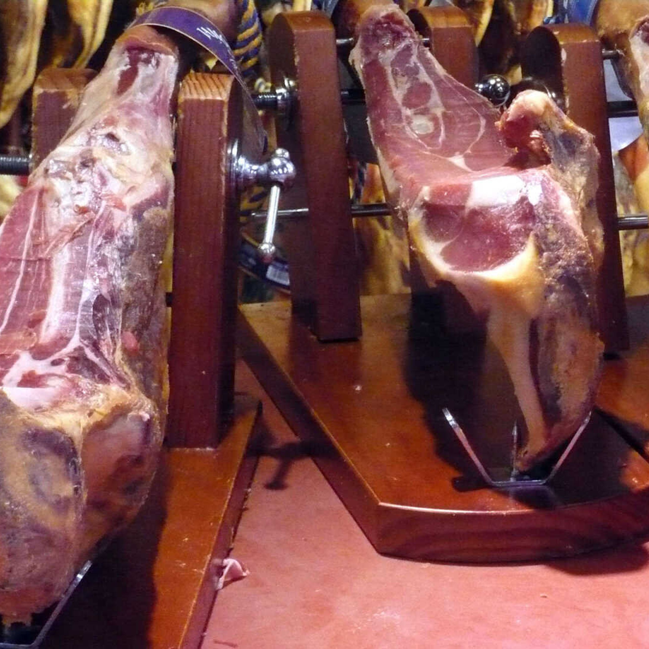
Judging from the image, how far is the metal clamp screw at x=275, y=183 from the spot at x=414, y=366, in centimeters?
roughly 23 cm
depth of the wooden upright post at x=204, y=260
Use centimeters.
roughly 125 cm
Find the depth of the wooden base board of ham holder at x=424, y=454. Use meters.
roughly 1.23 m
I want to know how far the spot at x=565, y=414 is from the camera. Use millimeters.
roughly 1120 mm
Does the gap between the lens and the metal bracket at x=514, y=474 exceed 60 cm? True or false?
true
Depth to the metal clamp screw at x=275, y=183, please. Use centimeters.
roughly 126 cm
